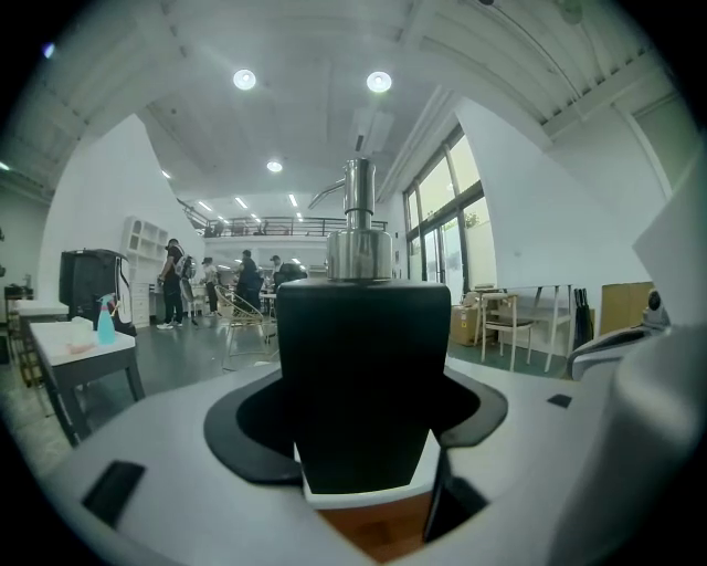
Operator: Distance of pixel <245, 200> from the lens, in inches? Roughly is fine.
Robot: Somewhere near 233 inches.
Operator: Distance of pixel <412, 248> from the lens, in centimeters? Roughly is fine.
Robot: I'd estimate 539 centimeters.
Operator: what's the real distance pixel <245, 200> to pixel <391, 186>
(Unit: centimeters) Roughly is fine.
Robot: About 596 centimeters.
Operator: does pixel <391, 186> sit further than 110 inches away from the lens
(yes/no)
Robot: Yes
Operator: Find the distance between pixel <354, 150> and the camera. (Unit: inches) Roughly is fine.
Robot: It's roughly 187 inches from the lens.
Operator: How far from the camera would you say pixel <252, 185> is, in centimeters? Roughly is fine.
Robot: About 551 centimeters.
